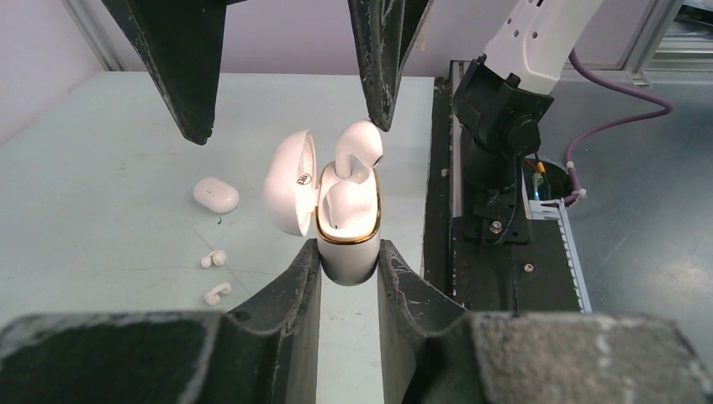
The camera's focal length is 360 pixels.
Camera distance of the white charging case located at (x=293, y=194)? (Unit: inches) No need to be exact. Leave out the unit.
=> 4
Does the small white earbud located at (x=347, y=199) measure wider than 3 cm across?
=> no
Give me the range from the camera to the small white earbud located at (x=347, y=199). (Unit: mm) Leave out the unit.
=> 119
